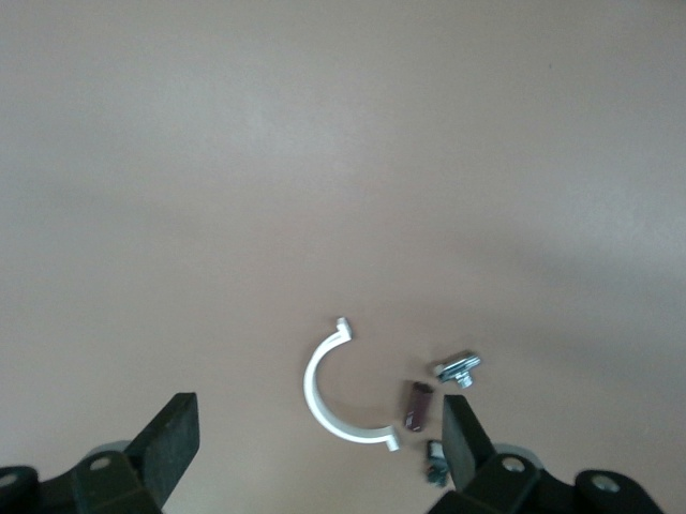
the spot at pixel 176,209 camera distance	57.3 centimetres
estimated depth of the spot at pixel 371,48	50.5 centimetres
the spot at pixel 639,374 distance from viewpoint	53.7 centimetres
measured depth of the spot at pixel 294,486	63.2 centimetres
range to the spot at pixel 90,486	9.7 centimetres
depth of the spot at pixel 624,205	50.2 centimetres
